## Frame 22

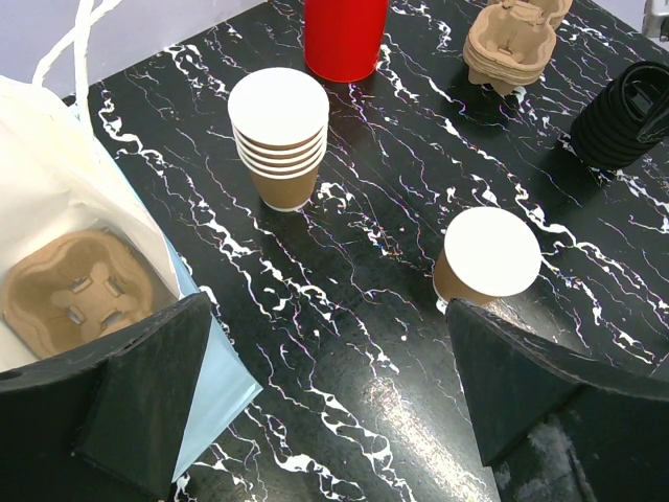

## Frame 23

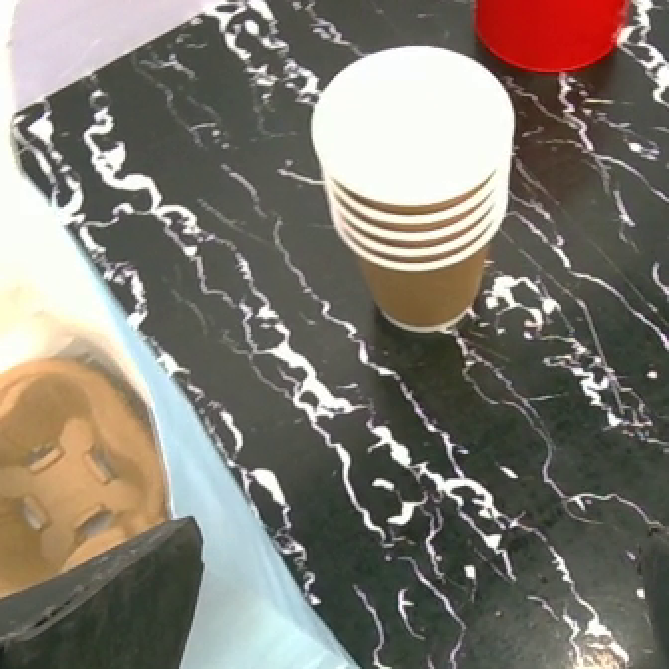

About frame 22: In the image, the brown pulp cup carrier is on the left.
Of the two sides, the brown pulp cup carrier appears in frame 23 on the left.
